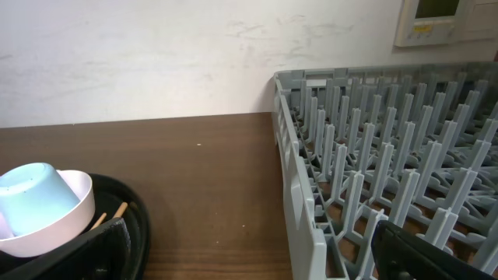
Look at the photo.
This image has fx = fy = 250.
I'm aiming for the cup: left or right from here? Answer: That's left.
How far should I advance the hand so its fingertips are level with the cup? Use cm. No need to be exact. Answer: About 16cm, forward only.
